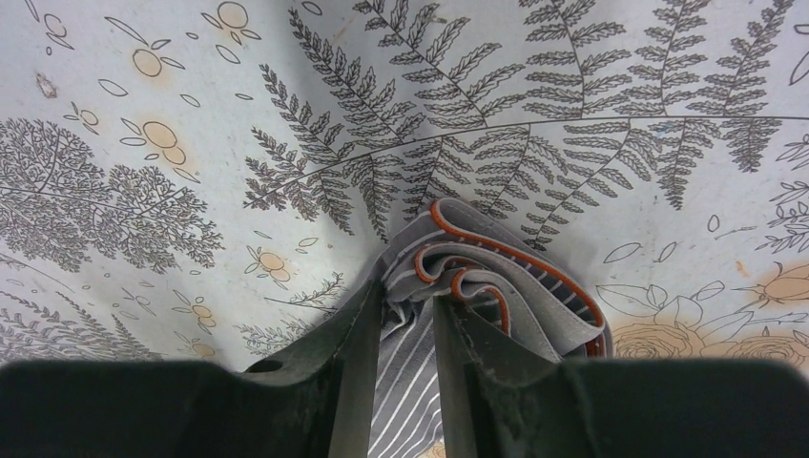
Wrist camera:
How far away from the fingertips is the grey striped underwear, in centimeters?
2.2 cm

